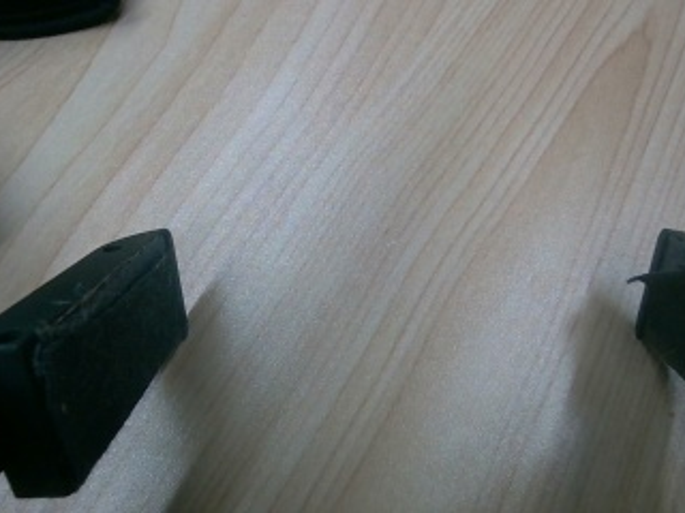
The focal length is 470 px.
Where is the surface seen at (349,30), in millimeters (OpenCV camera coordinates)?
(2, -62, 128)

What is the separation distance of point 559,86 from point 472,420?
3.44 inches

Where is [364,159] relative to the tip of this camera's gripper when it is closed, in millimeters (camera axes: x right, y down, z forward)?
(-13, -25, 1)

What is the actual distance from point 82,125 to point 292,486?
0.099 m

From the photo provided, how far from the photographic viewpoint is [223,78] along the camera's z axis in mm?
124

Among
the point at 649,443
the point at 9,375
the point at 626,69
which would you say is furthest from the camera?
the point at 626,69

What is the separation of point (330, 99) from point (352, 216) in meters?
0.034

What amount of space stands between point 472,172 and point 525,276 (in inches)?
1.11

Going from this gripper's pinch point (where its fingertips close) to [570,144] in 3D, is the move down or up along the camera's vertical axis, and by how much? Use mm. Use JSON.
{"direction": "up", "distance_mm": 30}

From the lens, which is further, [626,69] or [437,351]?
[626,69]

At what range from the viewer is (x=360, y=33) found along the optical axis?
0.127 m

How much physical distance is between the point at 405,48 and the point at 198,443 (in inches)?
4.24

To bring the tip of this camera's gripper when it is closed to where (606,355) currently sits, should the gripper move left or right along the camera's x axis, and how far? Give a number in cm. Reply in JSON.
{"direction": "right", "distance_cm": 3.5}

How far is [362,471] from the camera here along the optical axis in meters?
0.085

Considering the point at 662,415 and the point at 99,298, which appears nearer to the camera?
the point at 99,298

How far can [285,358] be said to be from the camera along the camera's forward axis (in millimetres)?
95

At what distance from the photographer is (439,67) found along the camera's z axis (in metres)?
0.121

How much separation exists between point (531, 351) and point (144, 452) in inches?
3.05

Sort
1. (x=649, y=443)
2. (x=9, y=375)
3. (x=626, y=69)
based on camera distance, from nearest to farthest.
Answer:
(x=9, y=375) → (x=649, y=443) → (x=626, y=69)

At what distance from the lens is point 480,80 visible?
11.9 cm

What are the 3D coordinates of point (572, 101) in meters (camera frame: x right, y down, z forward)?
(0.059, -0.040, 0.115)

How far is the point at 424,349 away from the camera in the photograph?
93 millimetres

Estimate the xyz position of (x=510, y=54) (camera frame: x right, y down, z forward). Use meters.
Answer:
(0.046, -0.055, 0.122)

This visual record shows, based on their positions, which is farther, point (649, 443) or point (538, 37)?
point (538, 37)

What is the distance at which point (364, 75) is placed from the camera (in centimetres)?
12.1

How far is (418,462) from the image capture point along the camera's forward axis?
0.280ft

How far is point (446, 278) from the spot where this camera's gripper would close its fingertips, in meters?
0.012
